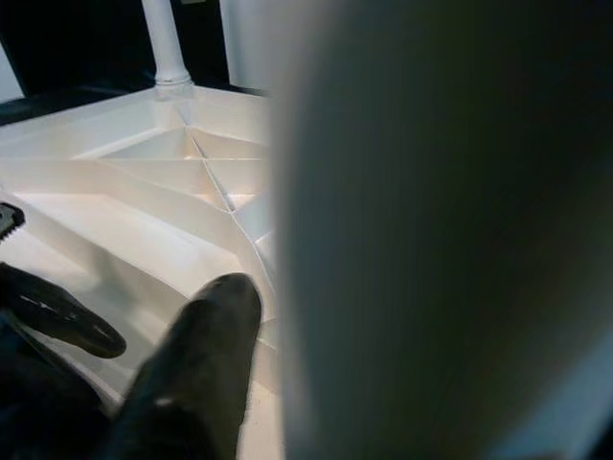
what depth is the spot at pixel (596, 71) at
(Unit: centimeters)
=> 17.8 cm
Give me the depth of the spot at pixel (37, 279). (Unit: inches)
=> 8.1 in
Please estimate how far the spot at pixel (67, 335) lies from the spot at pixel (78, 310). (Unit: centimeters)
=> 1.8 cm
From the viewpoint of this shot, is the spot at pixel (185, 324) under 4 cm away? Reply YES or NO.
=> NO
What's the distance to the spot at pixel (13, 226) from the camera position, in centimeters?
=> 21.7 cm
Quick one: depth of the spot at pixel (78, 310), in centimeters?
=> 19.6 cm
